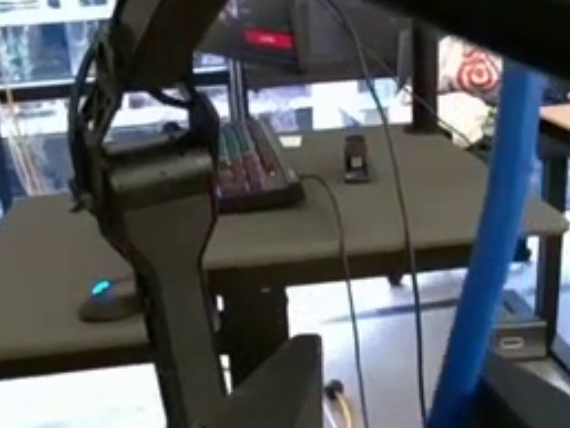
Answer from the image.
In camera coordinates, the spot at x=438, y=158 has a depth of 1.1 m.
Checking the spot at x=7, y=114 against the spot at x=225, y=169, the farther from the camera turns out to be the spot at x=7, y=114.
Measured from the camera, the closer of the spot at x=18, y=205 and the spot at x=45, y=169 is the spot at x=18, y=205.
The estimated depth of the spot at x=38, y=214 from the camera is 1.3 m.
